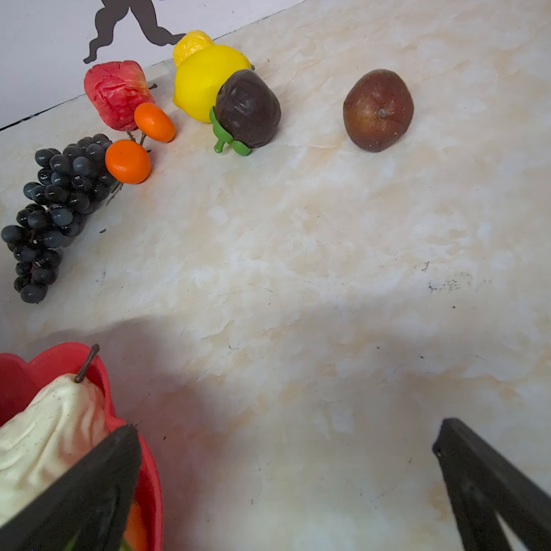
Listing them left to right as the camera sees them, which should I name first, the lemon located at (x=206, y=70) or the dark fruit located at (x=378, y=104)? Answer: The lemon
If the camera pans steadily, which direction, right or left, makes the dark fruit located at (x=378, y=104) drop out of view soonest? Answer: Left
